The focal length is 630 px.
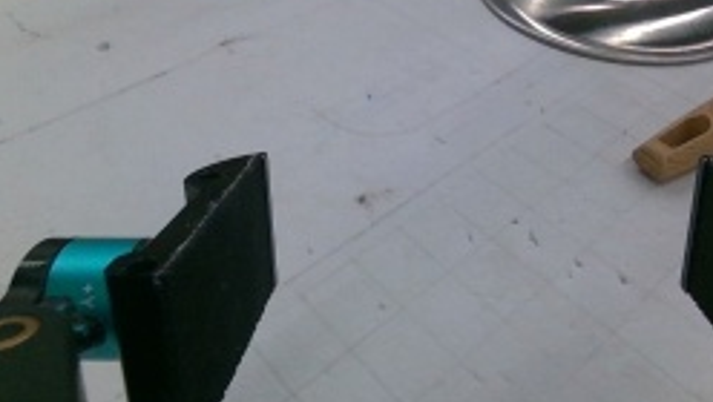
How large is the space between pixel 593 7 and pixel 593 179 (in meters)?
0.118

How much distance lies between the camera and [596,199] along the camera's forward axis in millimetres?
214

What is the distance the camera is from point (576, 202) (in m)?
0.214

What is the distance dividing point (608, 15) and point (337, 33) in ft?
0.430

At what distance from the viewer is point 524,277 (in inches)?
7.62

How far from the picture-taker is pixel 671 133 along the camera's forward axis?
0.218m

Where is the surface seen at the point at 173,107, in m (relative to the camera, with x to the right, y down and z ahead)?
(-0.073, -0.038, 0.261)

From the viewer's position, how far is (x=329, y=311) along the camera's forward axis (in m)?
0.189

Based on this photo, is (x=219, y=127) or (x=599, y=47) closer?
(x=219, y=127)

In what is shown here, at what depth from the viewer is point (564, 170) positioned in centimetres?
22.5

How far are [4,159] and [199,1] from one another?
0.414 ft

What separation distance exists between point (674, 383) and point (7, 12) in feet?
1.091

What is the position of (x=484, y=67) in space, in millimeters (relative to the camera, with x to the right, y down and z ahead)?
(58, -60, 272)

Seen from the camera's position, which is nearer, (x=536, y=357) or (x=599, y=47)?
(x=536, y=357)

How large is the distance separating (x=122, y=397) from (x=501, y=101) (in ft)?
0.568

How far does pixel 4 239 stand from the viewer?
0.216 metres

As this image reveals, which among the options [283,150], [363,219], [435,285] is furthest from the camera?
[283,150]

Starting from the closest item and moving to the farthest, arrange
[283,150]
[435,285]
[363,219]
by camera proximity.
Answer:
[435,285]
[363,219]
[283,150]

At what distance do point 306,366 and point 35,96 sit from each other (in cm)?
17.5

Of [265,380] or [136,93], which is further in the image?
[136,93]

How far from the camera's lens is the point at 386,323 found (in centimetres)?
18.6

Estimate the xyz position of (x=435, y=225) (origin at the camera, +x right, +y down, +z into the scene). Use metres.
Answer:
(0.027, 0.008, 0.210)

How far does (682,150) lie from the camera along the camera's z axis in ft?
0.693
